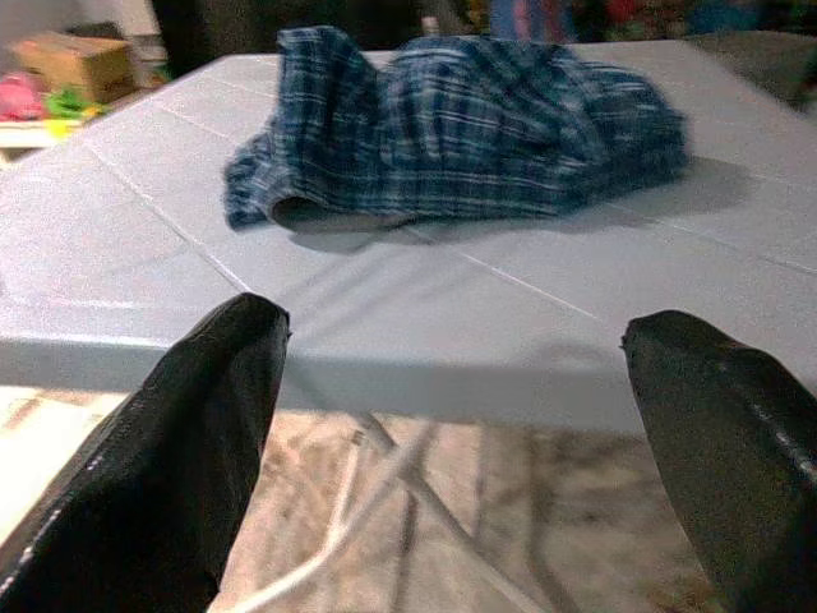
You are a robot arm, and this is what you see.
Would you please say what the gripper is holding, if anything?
Nothing; its jaws are open and empty.
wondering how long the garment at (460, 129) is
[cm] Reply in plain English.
I make the garment at (460, 129) about 24.8 cm.
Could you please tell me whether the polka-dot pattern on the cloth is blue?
It's plaid, not polka-dot, and blue.
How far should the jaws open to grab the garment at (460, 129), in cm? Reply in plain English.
Just about 10.6 cm.
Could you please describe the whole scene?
A crumpled blue plaid cloth lies on a pale table, with two dark gripper fingers spread apart in the foreground. Crossed white table legs are visible below the tabletop. In the blurry background there is a cardboard box and some brightly coloured items.
